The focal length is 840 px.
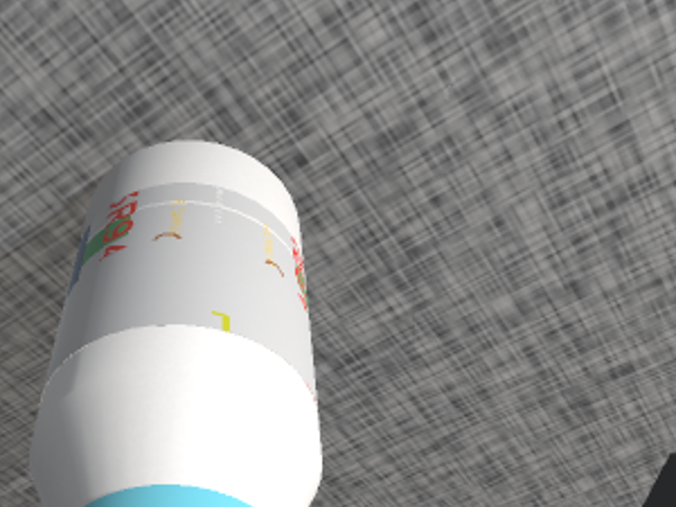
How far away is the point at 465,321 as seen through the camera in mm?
189

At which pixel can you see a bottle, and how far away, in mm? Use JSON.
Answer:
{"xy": [179, 429], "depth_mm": 104}

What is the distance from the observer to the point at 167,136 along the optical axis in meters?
0.156

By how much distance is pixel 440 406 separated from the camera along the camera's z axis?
205 millimetres

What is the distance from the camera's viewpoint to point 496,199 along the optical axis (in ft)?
0.560

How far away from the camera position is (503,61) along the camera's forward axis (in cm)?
15.4

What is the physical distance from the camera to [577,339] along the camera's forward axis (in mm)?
195

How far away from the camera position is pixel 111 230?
0.138 meters

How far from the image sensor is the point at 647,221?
177 millimetres
